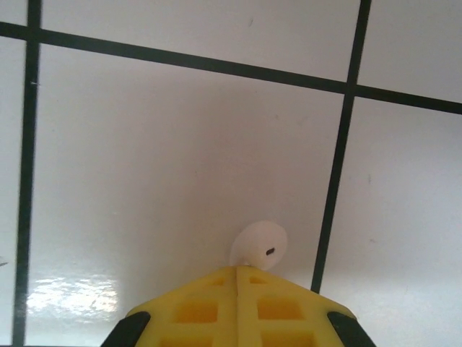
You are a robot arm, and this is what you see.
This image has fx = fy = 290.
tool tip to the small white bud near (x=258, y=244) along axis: 1.1 centimetres
